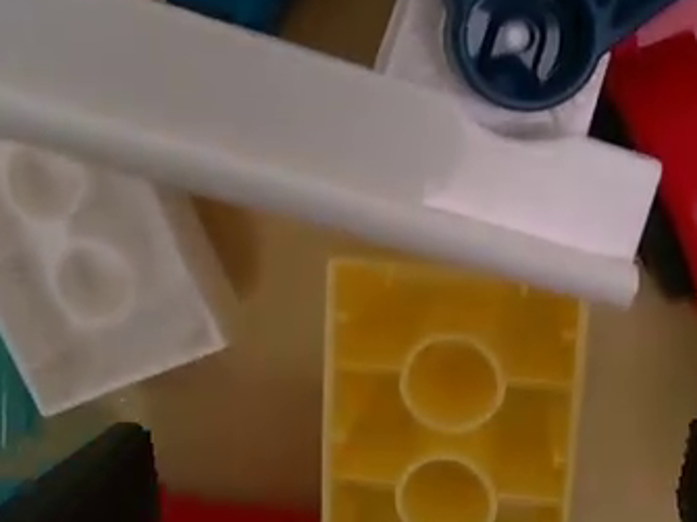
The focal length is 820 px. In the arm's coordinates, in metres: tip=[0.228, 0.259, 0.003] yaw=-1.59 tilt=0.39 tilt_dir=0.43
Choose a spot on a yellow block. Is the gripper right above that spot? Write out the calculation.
Yellow block: at (450, 441)
Where the gripper would land: (433, 430)
Error right in the picture ≈ 0.002 m
Error up in the picture ≈ -0.002 m
Picture right, in the arm's axes = (cos(yaw), sin(yaw)) = (cos(-1.59), sin(-1.59)) = (-0.019, -1.000)
Picture up, in the arm's axes = (-sin(yaw), cos(yaw)) = (1.000, -0.019)
Move = error right × picture right + error up × picture up = 0.002 × (-0.019, -1.000) + (-0.002) × (1.000, -0.019) = (-0.002, -0.002) m
Target = tip + move = (0.228, 0.259) + (-0.002, -0.002) = (0.226, 0.257) m
Length of the move = √((-0.002)² + (-0.002)²) = 0.003 m
Lined up (within 0.02 m)? 0.003 < 0.02, so yes
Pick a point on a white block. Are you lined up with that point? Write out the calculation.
White block: at (46, 223)
Where the gripper would land: (433, 430)
Error right in the picture ≈ -0.055 m
Error up in the picture ≈ 0.025 m
Picture right, in the arm's axes = (cos(yaw), sin(yaw)) = (cos(-1.59), sin(-1.59)) = (-0.019, -1.000)
Picture up, in the arm's axes = (-sin(yaw), cos(yaw)) = (1.000, -0.019)
Move = error right × picture right + error up × picture up = -0.055 × (-0.019, -1.000) + 0.025 × (1.000, -0.019) = (0.026, 0.055) m
Target = tip + move = (0.228, 0.259) + (0.026, 0.055) = (0.254, 0.314) m
Length of the move = √(0.026² + 0.055²) = 0.061 m
Lined up (within 0.02 m)? 0.061 ≥ 0.02, so no
